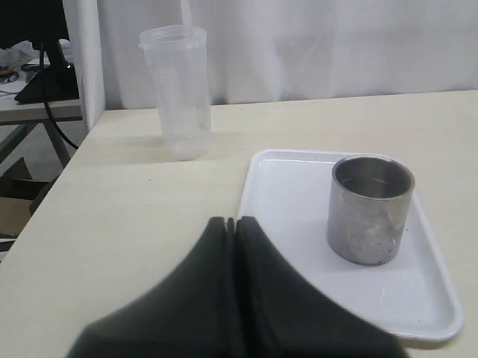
> Which side of the image centre has room free of the tray seen at (407, 296), left or right? Answer in JSON.
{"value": "left"}
> Would you need to add to the tray seen at (407, 296)'s x-coordinate to reach the centre's x? Answer in JSON.
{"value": "no"}
> Would cropping away the right half of this picture keep the cup in view? Answer in JSON.
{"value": "no"}
> Does the cup fall inside the left half of the frame? Answer in JSON.
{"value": "no"}
